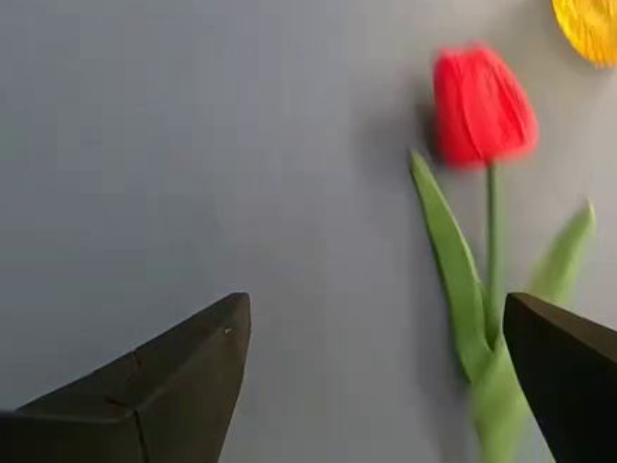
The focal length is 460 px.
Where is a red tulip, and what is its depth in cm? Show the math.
Position in the image: (486, 123)
Edge pixels: (472, 47), (493, 161)
Apparent size = √((493 − 472)² + (161 − 47)²) = 116 px
Actual size ≈ 4.3 cm
Depth = focal length × actual size / apparent size = 460 × 4.3 / 116 = 17.1 cm
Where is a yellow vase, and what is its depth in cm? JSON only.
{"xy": [614, 21], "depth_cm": 21.8}
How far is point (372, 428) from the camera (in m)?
0.148
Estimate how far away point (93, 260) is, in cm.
12.4
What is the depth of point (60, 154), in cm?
12.5
